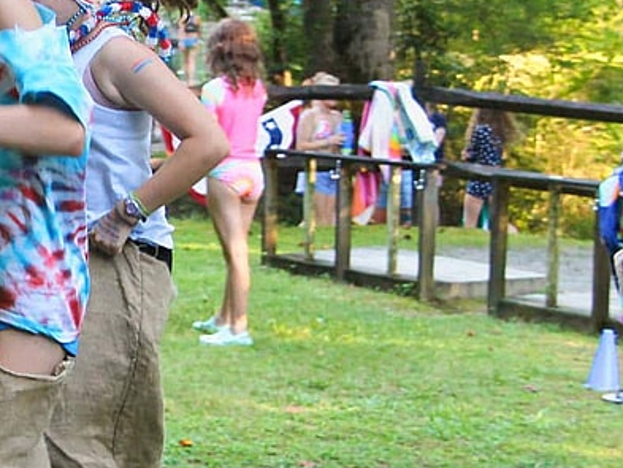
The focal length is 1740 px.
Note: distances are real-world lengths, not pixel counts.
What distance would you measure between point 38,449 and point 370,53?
16.1 meters

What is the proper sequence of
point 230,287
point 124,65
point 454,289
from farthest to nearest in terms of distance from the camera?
point 454,289 > point 230,287 > point 124,65

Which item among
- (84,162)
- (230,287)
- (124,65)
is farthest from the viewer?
(230,287)

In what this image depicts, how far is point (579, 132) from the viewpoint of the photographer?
22246 millimetres

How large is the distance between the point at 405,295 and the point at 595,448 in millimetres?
5349

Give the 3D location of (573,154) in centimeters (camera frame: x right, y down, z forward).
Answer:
(333, -101, 2213)

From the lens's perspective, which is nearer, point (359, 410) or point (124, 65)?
point (124, 65)

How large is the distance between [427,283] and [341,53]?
24.0 feet

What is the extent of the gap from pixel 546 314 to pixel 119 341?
309 inches

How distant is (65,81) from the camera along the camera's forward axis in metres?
3.84

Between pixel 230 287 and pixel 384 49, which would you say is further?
pixel 384 49

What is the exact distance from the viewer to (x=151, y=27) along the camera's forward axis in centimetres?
516

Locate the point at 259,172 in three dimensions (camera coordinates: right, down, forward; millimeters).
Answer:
(-338, -398, 11239)

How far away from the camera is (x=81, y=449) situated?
15.5 feet

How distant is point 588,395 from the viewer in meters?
9.49

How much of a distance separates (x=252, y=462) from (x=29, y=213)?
3.67 m

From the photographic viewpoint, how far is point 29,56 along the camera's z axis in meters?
3.84

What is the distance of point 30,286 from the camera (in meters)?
3.92

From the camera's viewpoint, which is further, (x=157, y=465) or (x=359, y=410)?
(x=359, y=410)

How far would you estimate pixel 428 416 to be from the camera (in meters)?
8.64

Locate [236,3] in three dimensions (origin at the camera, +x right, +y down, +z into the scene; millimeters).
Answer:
(-919, -2833, 21544)

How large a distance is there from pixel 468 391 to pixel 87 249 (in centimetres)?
492

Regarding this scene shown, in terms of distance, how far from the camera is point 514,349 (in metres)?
10.9
